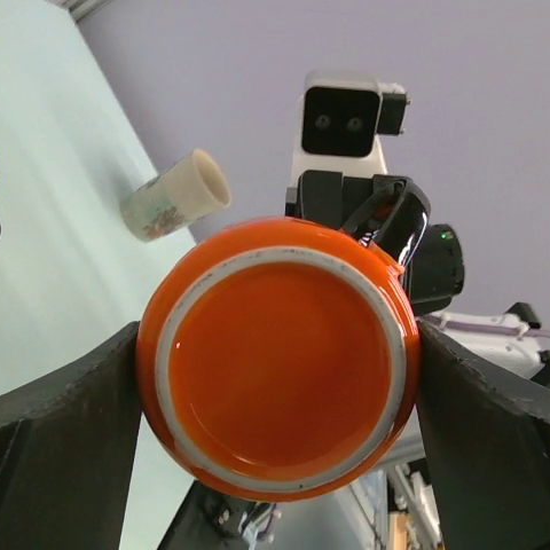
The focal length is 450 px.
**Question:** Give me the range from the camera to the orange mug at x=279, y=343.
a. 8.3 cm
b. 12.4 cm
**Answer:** b. 12.4 cm

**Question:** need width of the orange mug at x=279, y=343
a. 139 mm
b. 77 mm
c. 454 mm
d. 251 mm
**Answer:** b. 77 mm

